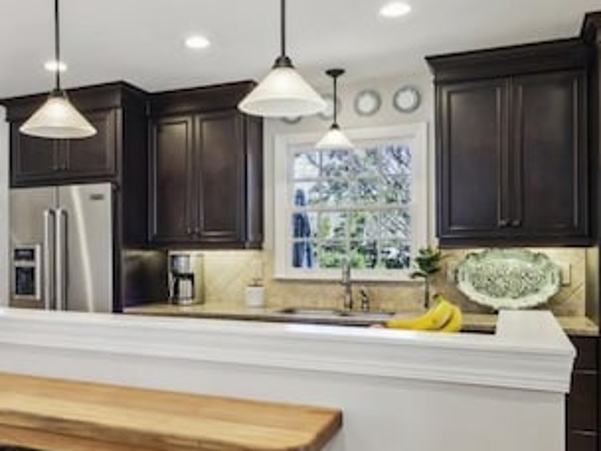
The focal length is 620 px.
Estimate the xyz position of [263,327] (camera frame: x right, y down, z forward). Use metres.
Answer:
(-0.11, 0.29, 1.74)

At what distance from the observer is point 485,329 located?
3.45m

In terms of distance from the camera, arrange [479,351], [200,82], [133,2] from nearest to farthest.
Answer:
[479,351]
[133,2]
[200,82]

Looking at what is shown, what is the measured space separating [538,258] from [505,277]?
229mm

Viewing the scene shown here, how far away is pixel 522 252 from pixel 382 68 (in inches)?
57.2

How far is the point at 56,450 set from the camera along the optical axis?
61.2 inches

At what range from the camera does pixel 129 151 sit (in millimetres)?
4335

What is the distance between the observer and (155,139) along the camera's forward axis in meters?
4.55

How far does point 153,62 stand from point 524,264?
260 cm

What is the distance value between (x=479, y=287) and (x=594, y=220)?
754 mm

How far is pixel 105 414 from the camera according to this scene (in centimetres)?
153

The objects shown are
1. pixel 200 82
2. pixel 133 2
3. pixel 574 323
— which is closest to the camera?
pixel 133 2

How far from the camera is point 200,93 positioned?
173 inches

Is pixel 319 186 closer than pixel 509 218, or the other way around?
pixel 509 218

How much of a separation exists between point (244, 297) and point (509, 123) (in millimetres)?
2172

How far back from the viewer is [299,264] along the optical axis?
180 inches

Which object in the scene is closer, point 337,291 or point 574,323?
point 574,323

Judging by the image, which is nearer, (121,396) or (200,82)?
(121,396)

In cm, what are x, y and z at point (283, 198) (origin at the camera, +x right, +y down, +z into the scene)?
(-14, -19, 460)

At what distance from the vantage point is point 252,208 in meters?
4.43

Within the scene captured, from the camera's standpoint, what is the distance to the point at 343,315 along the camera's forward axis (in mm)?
4065

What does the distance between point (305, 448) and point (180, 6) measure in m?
2.27

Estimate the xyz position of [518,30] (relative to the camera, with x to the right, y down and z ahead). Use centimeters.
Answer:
(114, -103, 350)
